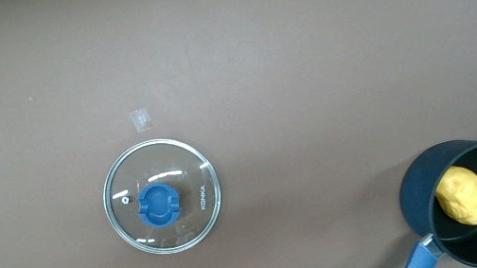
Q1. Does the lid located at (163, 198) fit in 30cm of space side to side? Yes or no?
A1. Yes

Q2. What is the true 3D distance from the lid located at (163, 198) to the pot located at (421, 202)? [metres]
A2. That's roughly 0.346m.

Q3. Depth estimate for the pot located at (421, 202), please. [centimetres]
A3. Looks like 48.7cm.

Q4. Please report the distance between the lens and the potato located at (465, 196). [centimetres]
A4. Close to 50.2cm.

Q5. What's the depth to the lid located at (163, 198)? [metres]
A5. The camera is 0.495m from the lid located at (163, 198).

